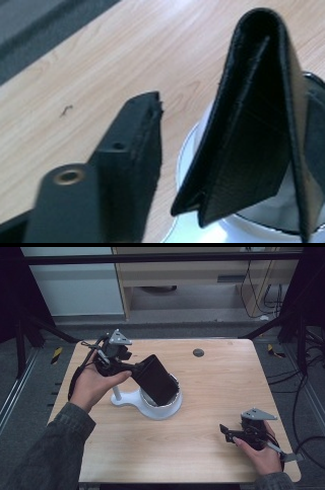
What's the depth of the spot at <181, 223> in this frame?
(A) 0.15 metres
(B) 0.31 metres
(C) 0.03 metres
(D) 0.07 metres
(B) 0.31 metres
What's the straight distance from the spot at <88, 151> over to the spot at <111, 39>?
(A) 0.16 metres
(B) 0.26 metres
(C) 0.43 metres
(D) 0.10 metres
(A) 0.16 metres
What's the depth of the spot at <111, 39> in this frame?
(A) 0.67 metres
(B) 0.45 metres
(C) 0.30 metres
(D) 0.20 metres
(B) 0.45 metres
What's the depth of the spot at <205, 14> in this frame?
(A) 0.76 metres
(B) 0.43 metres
(B) 0.43 metres
